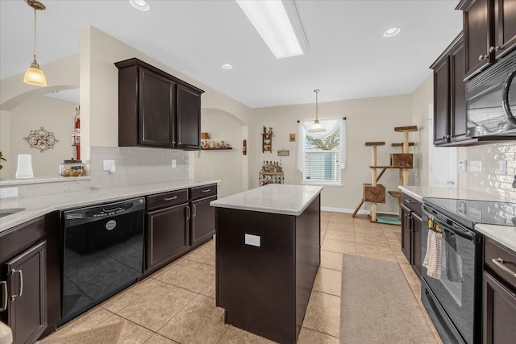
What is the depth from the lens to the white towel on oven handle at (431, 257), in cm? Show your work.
Opposite edges: (432, 230), (431, 277)
Real size parallel to the image plane ≈ 34.1 cm
Apparent size = sqrt((432 - 431)^2 + (277 - 230)^2) = 47 px
Focal length ≈ 220 px
Distance = focal length * real size / apparent size = 220 * 34.1 / 47 = 159.6 cm
